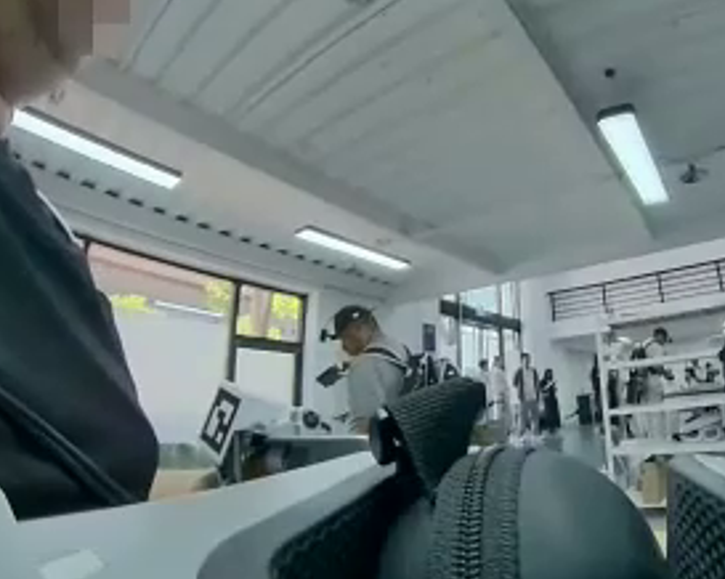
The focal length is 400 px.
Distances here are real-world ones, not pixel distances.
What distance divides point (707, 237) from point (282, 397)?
520.1 centimetres

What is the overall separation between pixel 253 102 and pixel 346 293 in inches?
142.16

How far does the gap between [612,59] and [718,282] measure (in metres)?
6.194

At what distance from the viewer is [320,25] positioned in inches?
71.19

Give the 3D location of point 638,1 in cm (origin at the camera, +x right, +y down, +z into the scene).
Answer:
(109.3, -131.5, 122.5)

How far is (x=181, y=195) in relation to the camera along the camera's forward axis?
3781mm

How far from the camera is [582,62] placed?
167.2 cm

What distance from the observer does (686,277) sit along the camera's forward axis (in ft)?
18.187

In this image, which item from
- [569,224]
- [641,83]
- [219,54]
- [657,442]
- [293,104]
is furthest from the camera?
[569,224]

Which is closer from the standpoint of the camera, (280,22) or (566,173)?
(280,22)

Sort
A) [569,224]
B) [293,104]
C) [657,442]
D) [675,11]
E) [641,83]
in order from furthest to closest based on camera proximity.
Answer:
1. [569,224]
2. [657,442]
3. [293,104]
4. [641,83]
5. [675,11]

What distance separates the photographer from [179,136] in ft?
8.194

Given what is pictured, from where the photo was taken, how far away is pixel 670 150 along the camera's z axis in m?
2.169

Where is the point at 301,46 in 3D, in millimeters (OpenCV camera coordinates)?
(-384, -1202, 1960)

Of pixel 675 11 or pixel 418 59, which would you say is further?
pixel 418 59

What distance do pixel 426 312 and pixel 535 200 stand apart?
3734mm

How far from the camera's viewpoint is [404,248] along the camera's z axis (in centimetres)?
447.2

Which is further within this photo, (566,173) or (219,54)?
(566,173)

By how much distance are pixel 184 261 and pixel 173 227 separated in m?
0.413

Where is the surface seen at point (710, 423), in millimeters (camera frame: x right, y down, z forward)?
(2829, 1267, 2470)

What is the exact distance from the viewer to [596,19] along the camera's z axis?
140.1 cm

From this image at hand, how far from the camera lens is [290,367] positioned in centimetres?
532.7

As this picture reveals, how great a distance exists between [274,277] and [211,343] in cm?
106.6
